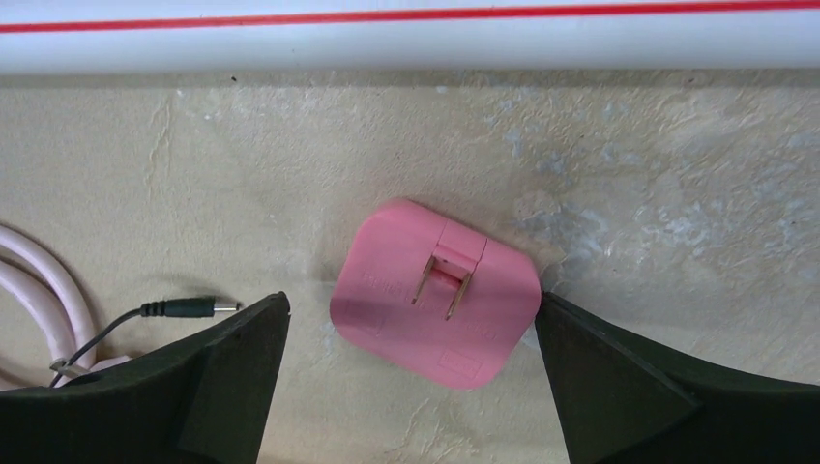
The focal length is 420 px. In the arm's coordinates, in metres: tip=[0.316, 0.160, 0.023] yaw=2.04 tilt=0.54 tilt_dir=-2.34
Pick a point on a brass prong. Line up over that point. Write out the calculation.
Brass prong: pixel (465, 280)
Where the gripper would land: (412, 311)
Error right in the picture ~ 0.019 m
Error up in the picture ~ 0.017 m
Picture right, in the arm's axes = (cos(yaw), sin(yaw)) = (cos(2.04), sin(2.04)) = (-0.452, 0.892)
Picture up, in the arm's axes = (-sin(yaw), cos(yaw)) = (-0.892, -0.452)
Move = error right * picture right + error up * picture up = 0.019 * (-0.452, 0.892) + 0.017 * (-0.892, -0.452) = (-0.024, 0.009) m
Target = tip + move = (0.316, 0.160) + (-0.024, 0.009) = (0.292, 0.169) m
Distance to move = sqrt((-0.024)**2 + 0.009**2) = 0.026 m
Lined up to begin with (within 0.02 m)? 0.026 >= 0.02, so no
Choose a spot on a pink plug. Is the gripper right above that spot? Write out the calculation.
Pink plug: pixel (436, 299)
Where the gripper would land: (412, 311)
Error right in the picture ~ 0.009 m
Error up in the picture ~ 0.010 m
Picture right, in the arm's axes = (cos(yaw), sin(yaw)) = (cos(2.04), sin(2.04)) = (-0.452, 0.892)
Picture up, in the arm's axes = (-sin(yaw), cos(yaw)) = (-0.892, -0.452)
Move = error right * picture right + error up * picture up = 0.009 * (-0.452, 0.892) + 0.010 * (-0.892, -0.452) = (-0.013, 0.004) m
Target = tip + move = (0.316, 0.160) + (-0.013, 0.004) = (0.303, 0.164) m
Distance to move = sqrt((-0.013)**2 + 0.004**2) = 0.014 m
Lined up (within 0.02 m)? 0.014 < 0.02, so yes
